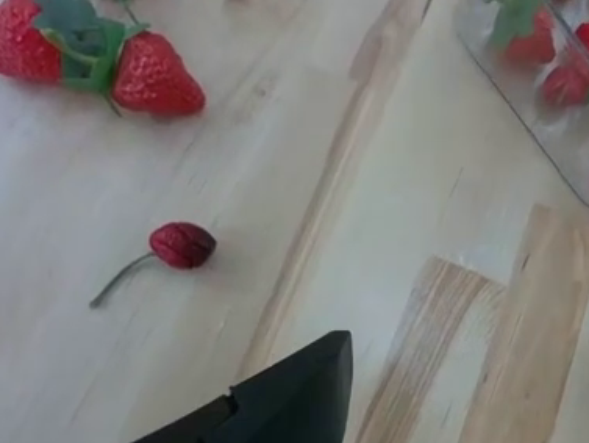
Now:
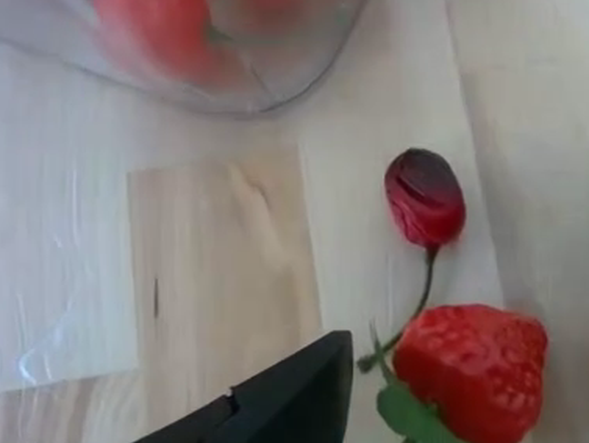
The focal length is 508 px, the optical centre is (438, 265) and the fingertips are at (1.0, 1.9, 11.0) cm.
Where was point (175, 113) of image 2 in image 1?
[567, 190]
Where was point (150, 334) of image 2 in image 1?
[517, 275]
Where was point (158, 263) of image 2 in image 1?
[531, 249]
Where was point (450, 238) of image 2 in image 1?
out of view
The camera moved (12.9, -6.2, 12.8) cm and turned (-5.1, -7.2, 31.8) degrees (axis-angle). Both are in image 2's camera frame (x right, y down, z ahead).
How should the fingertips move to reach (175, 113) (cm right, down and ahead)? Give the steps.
In image 1: (567, 190)
Lens distortion: small
Corrected for the turn = (567, 190) rotated by (5.1, 7.2, -31.8) degrees = (562, 63)
Shift in x = 562 - 175 = 387 px
Pixels from centre = 562 - 438 = 124 px
Depth = (focal length * move right - pixels from centre * move ahead) / shift = (508 * 12.9 - 124 * 12.8) / 387 = (6553.2 - 1587.2) / 387 = 4966 / 387 = 12.8 cm
Right of the camera = (x - centre x) * depth / focal length = (175 - 438) * 12.8 / 508 = -6.6 cm
Down from the camera = (y - centre y) * depth / focal length = (113 - 265) * 12.8 / 508 = -3.8 cm
From the fingertips = (right, down, depth) - fingertips = (-6.6, -3.8, 12.8) - (1.0, 1.9, 11.0) = (-7.6, -5.7, 1.8) cm
Between the fingers? no
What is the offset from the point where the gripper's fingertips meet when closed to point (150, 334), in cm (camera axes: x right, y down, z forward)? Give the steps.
In image 1: (517, 275)
Lens distortion: small
Corrected for the turn = (517, 275) rotated by (5.1, 7.2, -31.8) degrees = (562, 169)
Shift in x = 562 - 150 = 412 px
Pixels from centre = 562 - 438 = 124 px
Depth = (focal length * move right - pixels from centre * move ahead) / shift = (508 * 12.9 - 124 * 12.8) / 412 = (6553.2 - 1587.2) / 412 = 4966 / 412 = 12.1 cm
Right of the camera = (x - centre x) * depth / focal length = (150 - 438) * 12.1 / 508 = -6.9 cm
Down from the camera = (y - centre y) * depth / focal length = (334 - 265) * 12.1 / 508 = 1.6 cm
From the fingertips = (right, down, depth) - fingertips = (-6.9, 1.6, 12.1) - (1.0, 1.9, 11.0) = (-7.9, -0.3, 1.1) cm
Between the fingers? no
